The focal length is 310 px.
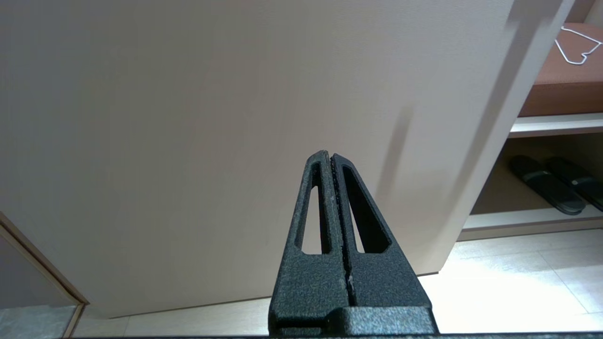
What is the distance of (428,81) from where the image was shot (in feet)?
1.599

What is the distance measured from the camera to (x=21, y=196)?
1.676 ft

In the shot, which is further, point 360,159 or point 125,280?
point 125,280

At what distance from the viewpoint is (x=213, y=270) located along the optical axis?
721 millimetres

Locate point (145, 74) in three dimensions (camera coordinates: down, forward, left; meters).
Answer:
(-0.137, 0.413, 0.212)

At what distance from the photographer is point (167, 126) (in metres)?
0.468

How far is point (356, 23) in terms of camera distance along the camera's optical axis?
413mm

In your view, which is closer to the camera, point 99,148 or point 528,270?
point 99,148

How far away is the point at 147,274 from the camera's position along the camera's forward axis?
69.4 cm

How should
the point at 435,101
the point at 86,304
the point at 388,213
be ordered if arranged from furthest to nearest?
the point at 86,304
the point at 388,213
the point at 435,101

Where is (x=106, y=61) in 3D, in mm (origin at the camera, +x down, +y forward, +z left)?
(-148, 397, 256)

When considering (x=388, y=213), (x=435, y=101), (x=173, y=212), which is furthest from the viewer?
(x=388, y=213)

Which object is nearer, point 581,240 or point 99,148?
point 99,148

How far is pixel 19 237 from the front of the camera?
22.63 inches

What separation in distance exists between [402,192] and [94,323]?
83.7 cm

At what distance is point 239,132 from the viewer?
0.494 meters

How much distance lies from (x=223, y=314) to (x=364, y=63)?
705mm

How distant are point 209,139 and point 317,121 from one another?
177 millimetres

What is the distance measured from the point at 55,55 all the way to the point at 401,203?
25.19 inches

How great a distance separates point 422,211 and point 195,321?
633 mm

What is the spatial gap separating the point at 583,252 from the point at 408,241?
0.651 meters

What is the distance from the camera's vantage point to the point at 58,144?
460 millimetres

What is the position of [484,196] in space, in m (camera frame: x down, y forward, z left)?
(0.076, 1.054, -0.637)
